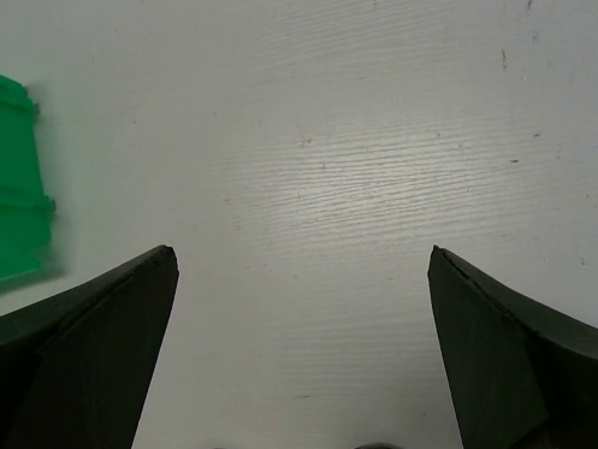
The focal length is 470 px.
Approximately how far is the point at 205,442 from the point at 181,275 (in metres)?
0.12

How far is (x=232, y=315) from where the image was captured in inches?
13.57

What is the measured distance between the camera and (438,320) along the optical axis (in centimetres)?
14.1

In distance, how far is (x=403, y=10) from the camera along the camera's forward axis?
1.070 ft

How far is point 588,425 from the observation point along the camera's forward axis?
6.4 centimetres

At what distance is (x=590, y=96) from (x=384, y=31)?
0.469 ft

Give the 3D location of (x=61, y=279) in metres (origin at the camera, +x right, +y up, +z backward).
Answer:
(-0.193, -0.045, -0.393)

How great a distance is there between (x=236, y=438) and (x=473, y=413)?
262mm

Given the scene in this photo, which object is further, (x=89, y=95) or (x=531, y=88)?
(x=89, y=95)

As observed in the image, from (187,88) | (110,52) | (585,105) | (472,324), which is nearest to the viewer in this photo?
(472,324)

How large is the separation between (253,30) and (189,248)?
0.17 metres

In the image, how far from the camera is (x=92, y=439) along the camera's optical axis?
9.8cm

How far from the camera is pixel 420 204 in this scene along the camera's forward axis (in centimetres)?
31.1

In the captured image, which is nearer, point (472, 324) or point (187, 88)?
point (472, 324)

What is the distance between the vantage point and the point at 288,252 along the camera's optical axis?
337 mm

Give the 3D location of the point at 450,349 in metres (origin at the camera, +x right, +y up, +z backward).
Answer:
(0.042, -0.034, -0.129)

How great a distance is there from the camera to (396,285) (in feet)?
1.02

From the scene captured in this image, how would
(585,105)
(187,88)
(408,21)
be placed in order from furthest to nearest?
1. (187,88)
2. (408,21)
3. (585,105)

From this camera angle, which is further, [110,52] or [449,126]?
[110,52]

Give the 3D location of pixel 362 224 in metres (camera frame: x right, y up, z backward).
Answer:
(0.044, 0.000, -0.322)

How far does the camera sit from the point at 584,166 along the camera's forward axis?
11.12 inches

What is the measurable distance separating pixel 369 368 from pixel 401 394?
0.99 inches

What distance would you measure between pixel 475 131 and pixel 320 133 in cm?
10.7
